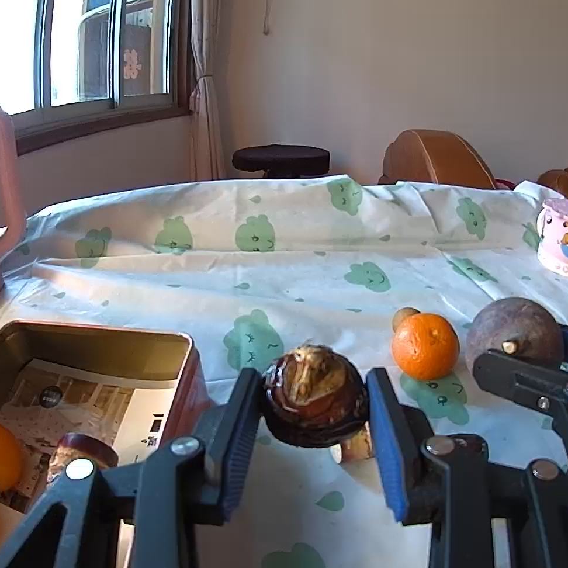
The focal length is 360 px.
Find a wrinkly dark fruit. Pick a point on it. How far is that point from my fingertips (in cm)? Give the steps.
Where the fingertips would meet: pixel (312, 380), depth ≈ 13.1 cm
Wrinkly dark fruit: pixel (315, 403), depth ≈ 10.5 cm
Forward = object depth − fingertip depth = 10.5 − 13.1 = -2.6 cm
Right of the fingertips ≈ 0.1 cm
Down from the fingertips ≈ 0.0 cm
Straight-line distance = √(forward² + right² + down²) = √((-2.6)² + 0.1² + 0.0²) = 2.6 cm
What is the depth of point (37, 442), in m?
0.152
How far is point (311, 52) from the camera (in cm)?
208.7
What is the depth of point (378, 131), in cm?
231.3
